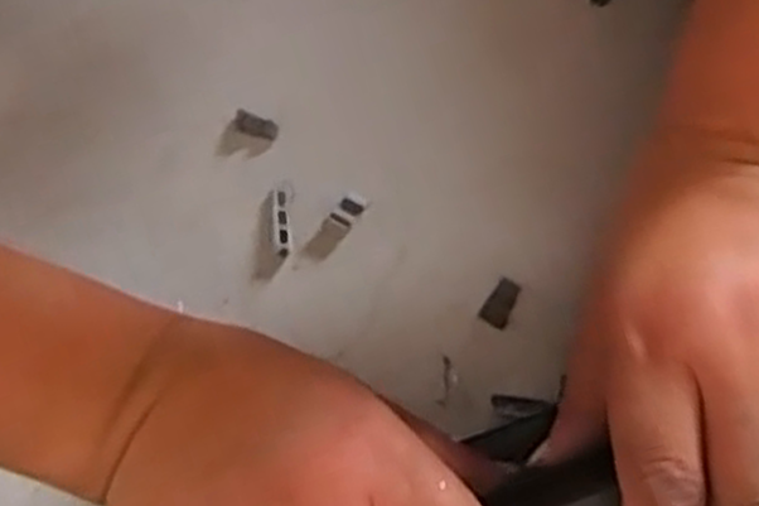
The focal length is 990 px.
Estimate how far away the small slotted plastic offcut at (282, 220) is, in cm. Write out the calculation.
Edges: (276, 188), (282, 261)
Physical size ≈ 2.7 cm
Size in pixels = √((282 − 276)² + (261 − 188)²) = 73 px
Depth = focal length × physical size / size in pixels = 990 × 2.7 / 73 = 36.6 cm
